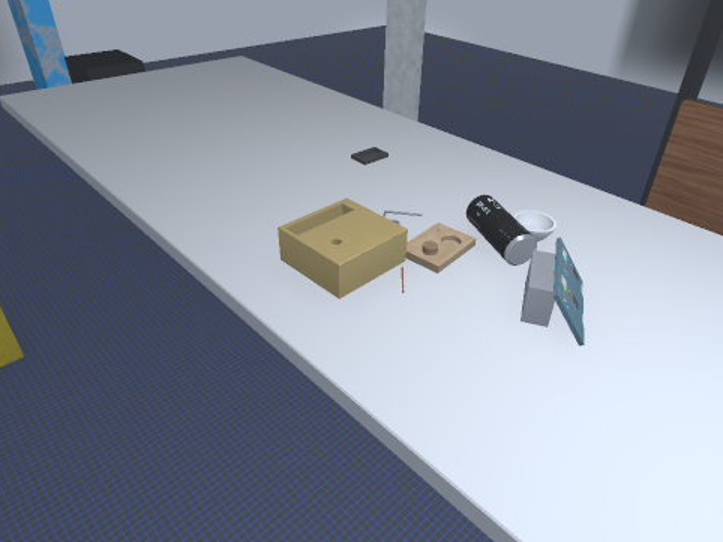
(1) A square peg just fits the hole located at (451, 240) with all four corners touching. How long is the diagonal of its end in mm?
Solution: 31 millimetres
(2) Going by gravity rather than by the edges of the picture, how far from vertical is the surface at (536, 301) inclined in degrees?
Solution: 0 degrees
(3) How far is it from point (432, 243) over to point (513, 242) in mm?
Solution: 115 millimetres
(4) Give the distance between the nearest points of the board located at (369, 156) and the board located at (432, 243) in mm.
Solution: 268 millimetres
